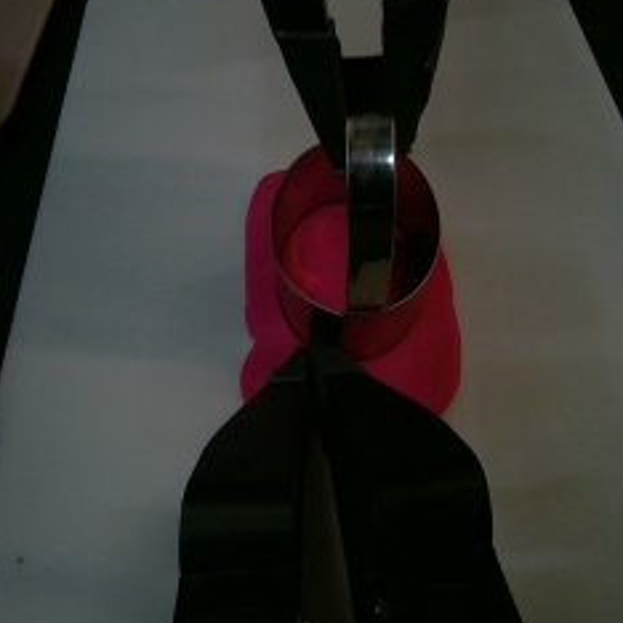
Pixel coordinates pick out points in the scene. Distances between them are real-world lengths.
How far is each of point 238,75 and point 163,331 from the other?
0.352ft

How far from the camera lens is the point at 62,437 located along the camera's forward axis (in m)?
0.146

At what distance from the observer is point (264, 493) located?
0.238 feet

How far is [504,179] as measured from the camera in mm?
177

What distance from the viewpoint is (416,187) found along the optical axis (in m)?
0.138

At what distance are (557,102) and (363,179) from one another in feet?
0.474

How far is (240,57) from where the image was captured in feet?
0.691

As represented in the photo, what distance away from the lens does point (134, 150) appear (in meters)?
0.192

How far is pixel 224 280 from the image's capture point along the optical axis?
0.545 ft

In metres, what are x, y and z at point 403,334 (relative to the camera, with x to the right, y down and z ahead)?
(0.029, 0.005, 0.134)

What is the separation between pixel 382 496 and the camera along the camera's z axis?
0.240ft

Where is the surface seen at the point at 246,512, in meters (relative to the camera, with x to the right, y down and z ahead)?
(-0.011, 0.026, 0.071)

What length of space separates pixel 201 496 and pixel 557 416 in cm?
12.4

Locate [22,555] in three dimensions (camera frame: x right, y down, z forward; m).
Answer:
(-0.094, 0.060, 0.133)

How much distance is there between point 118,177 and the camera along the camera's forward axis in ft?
0.613

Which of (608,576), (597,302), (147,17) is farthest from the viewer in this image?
(147,17)

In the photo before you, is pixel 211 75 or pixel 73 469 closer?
pixel 73 469

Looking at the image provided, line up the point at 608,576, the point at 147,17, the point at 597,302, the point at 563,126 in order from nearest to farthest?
1. the point at 608,576
2. the point at 597,302
3. the point at 563,126
4. the point at 147,17

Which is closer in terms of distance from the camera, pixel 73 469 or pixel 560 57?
pixel 73 469

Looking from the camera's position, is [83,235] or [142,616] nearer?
[142,616]

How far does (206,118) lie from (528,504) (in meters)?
0.178

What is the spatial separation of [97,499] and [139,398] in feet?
0.093
